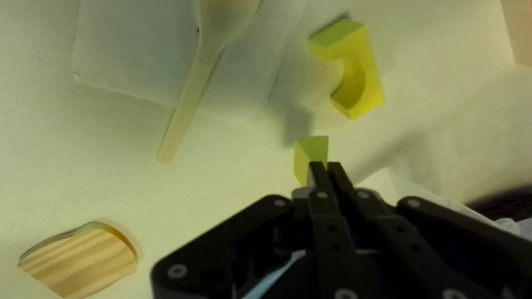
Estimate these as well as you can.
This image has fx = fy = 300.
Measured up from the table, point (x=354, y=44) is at 2.9 cm.
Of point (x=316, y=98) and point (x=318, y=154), point (x=316, y=98) is lower.
